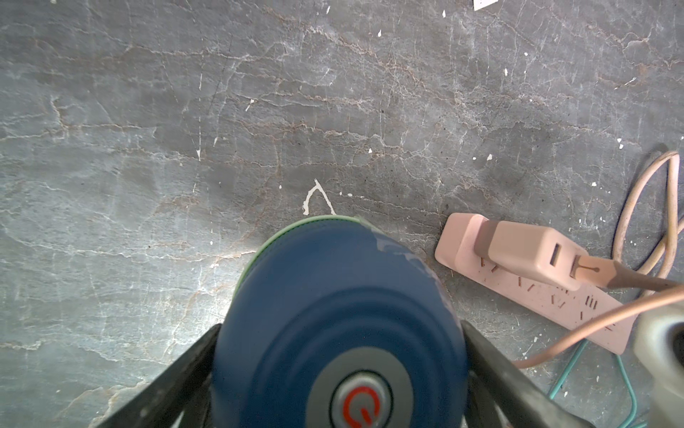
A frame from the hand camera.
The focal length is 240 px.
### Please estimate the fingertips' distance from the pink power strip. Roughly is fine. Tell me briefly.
The pink power strip is 23 cm away.

